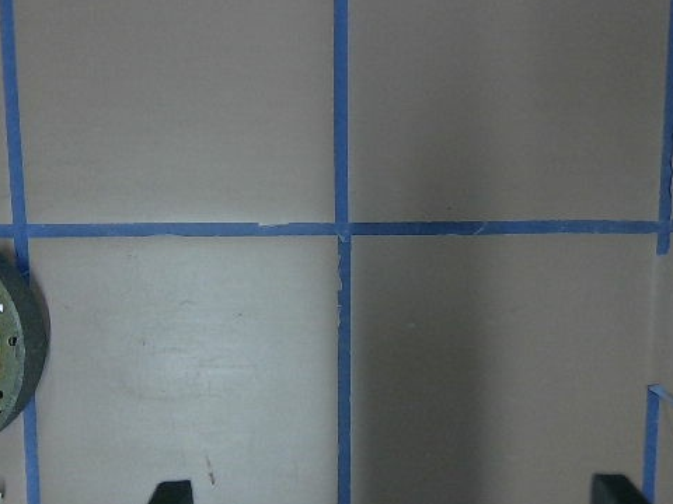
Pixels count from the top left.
Depth to the spot at (187, 154), please. (Unit: centimetres) Leave out the unit. Answer: 47.9
How far does the spot at (661, 121) lie from the point of view of this shot in centimetres? Leave out the unit. Answer: 48.3
How far is the spot at (396, 80) from where the picture was taken in centimetres? Leave out the unit. Answer: 47.6
What distance is the spot at (204, 399) from the camera at in centimetres? Leave out the unit. Answer: 49.8
What depth would a depth sensor at the camera report for the spot at (93, 333) in centimetres? Leave out the unit. Answer: 49.2
what is distance of the spot at (136, 275) to the camera
(Unit: centimetres) Leave out the unit. Answer: 48.8
Estimate, in the real 3D scene, the distance from the spot at (661, 121) to the spot at (93, 333). (Unit: centimetres) Leave out the unit. Answer: 45.4
